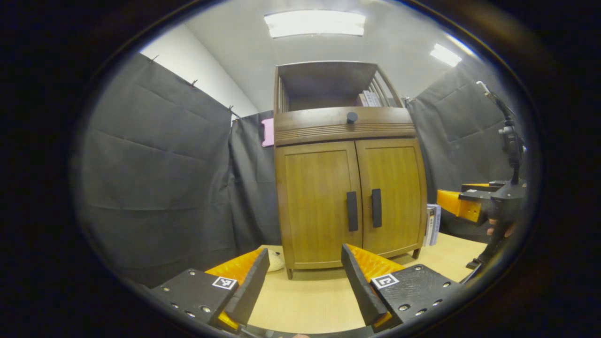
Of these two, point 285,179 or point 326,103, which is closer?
point 285,179

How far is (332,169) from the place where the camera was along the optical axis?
0.53m

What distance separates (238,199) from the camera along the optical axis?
119.8 centimetres

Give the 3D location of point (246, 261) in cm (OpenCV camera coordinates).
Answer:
(-5.1, 9.8, 11.4)

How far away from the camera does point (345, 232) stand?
49.1 centimetres

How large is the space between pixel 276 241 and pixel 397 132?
1245 millimetres

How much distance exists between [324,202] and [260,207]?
0.83m

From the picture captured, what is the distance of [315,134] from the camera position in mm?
552

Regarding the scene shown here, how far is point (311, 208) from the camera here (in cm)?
51.4

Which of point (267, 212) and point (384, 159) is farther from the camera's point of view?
point (267, 212)

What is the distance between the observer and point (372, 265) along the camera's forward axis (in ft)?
0.32

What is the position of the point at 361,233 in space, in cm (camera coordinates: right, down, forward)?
(22.9, 26.2, 48.3)

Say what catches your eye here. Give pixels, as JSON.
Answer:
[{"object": "shoe cabinet", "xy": [349, 202]}, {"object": "white wall", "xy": [197, 70]}]

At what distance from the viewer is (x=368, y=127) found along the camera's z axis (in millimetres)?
527

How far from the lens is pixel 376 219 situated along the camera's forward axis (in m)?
0.45

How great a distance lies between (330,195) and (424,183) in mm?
393

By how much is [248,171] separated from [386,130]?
3.544 ft

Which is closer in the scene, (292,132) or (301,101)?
(292,132)
